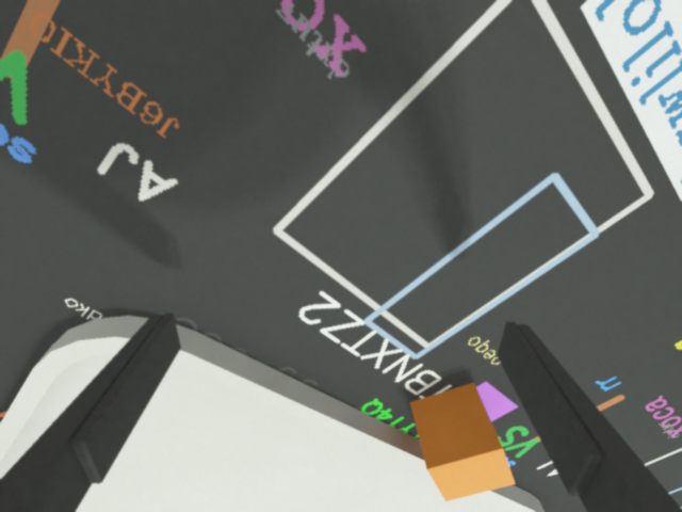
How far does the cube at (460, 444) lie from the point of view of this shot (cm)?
The camera is 14.0 cm from the cube at (460, 444).

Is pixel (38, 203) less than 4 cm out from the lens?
No.

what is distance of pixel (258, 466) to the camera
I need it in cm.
17.7 cm, roughly.

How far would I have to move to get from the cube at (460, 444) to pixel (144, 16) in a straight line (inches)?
roughly 6.4 in

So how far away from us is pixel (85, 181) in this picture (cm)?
Close to 10.1 cm.

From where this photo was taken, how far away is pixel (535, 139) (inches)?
I'd say 4.0 in.

